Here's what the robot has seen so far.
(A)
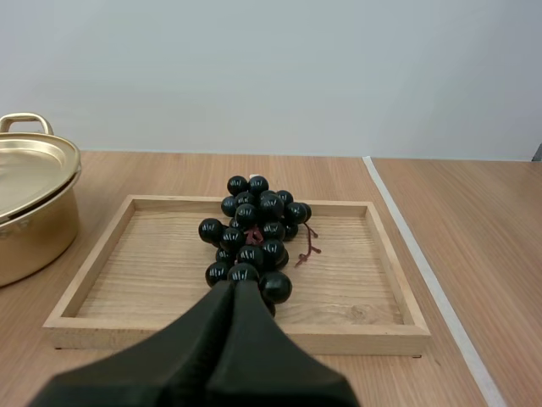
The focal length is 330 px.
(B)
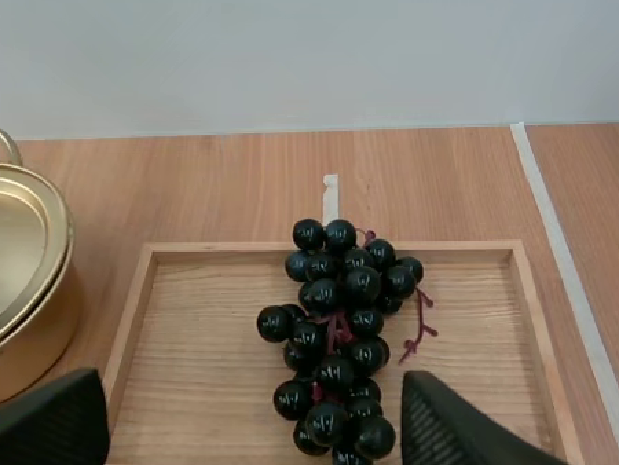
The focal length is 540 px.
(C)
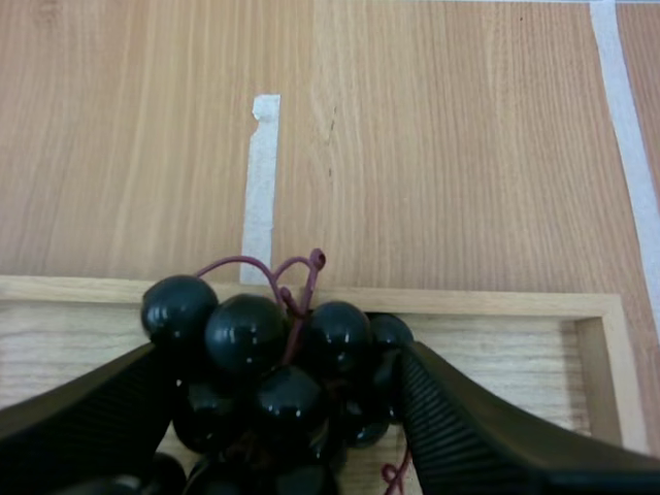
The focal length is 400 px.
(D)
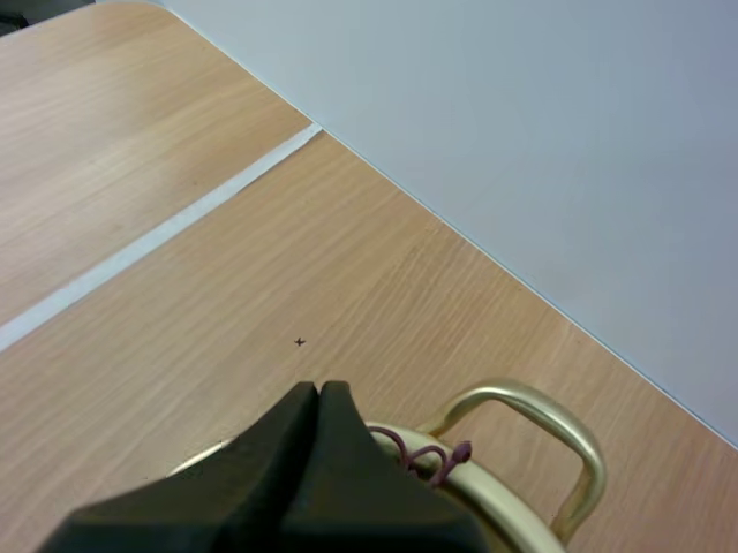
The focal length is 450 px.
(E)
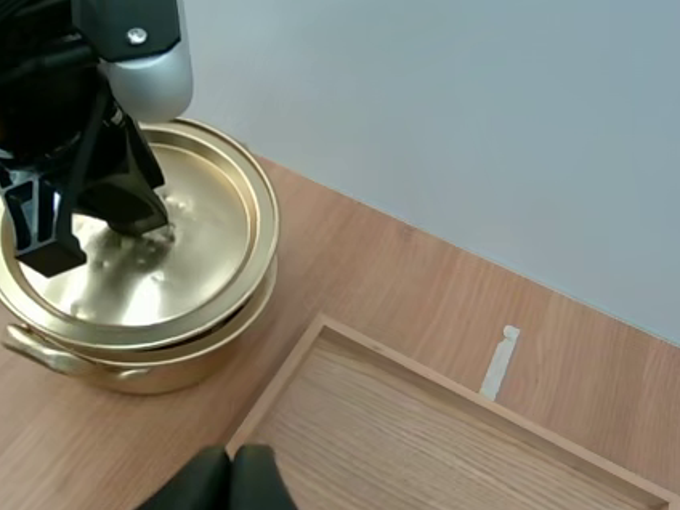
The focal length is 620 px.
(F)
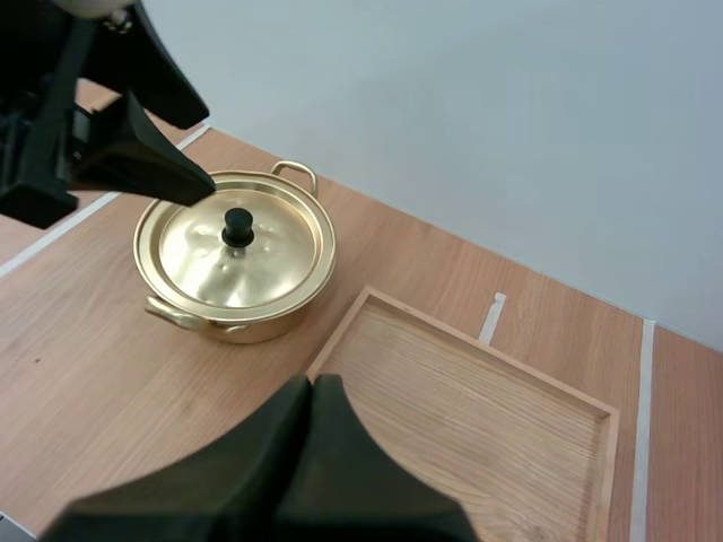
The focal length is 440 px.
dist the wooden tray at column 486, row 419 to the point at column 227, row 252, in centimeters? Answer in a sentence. I'd say 26.7cm.
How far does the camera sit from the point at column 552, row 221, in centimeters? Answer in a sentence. The point at column 552, row 221 sits about 46.2cm away.
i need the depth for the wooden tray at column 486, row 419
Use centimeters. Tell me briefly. 38.3cm.
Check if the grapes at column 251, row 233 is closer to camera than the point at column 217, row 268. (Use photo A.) no
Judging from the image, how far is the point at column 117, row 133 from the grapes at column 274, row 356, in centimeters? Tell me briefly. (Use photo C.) Around 13.6cm, point to point.
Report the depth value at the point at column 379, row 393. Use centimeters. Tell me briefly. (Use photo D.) Looks like 22.2cm.
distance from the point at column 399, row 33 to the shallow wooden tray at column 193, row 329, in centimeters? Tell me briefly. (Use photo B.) Roughly 26.3cm in a straight line.
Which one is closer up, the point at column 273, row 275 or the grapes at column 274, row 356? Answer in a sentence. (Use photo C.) That would be the grapes at column 274, row 356.
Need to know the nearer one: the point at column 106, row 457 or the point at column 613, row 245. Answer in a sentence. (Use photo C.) The point at column 106, row 457 is closest.
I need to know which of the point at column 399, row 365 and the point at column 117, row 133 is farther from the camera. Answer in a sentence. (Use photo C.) My answer is the point at column 117, row 133.
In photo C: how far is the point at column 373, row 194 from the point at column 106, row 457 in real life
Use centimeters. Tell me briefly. Just about 12.6cm.
